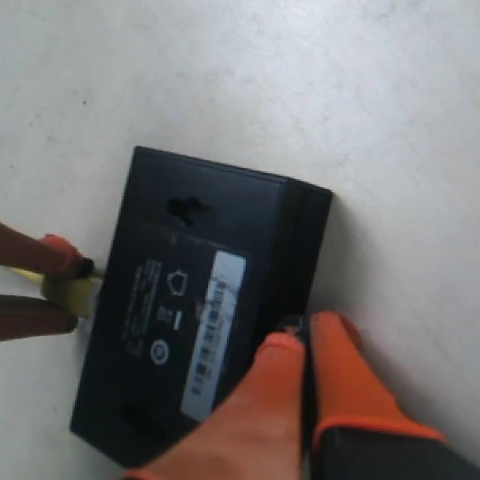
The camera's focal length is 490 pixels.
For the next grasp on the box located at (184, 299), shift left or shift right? It's left for the box located at (184, 299).
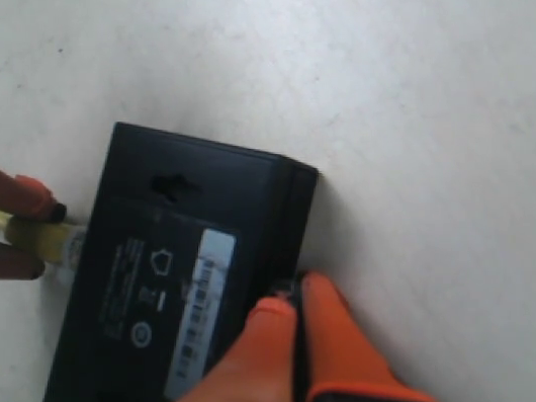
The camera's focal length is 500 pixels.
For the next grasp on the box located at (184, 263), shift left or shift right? It's left for the box located at (184, 263).
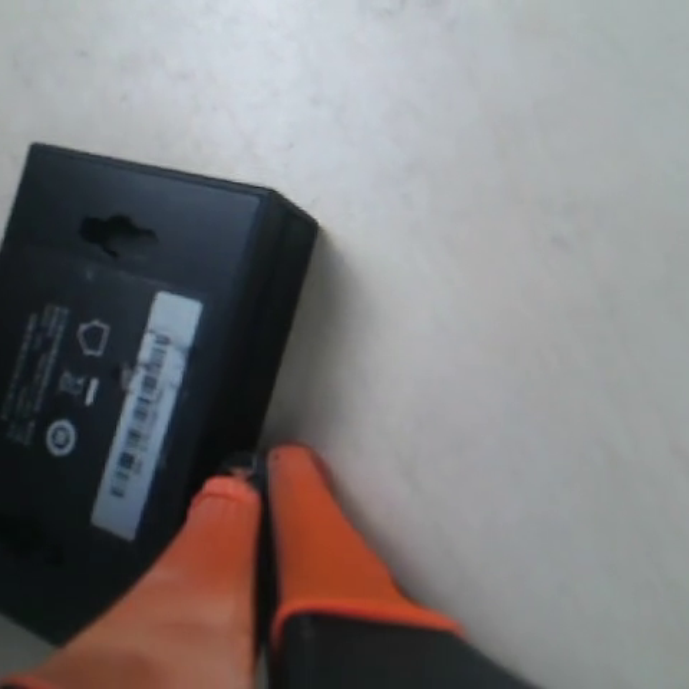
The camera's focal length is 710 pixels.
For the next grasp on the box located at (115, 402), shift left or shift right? It's left for the box located at (115, 402).
